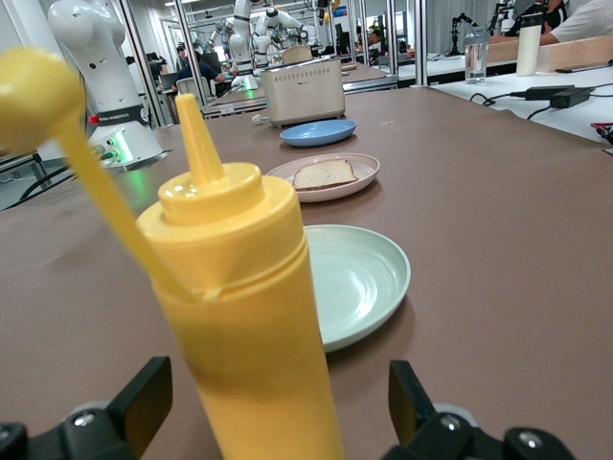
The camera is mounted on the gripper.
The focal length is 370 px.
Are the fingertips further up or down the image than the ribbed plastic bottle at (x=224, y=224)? In the image, the fingertips appear further down.
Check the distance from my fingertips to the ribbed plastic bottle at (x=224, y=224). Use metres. 0.079 m, roughly.
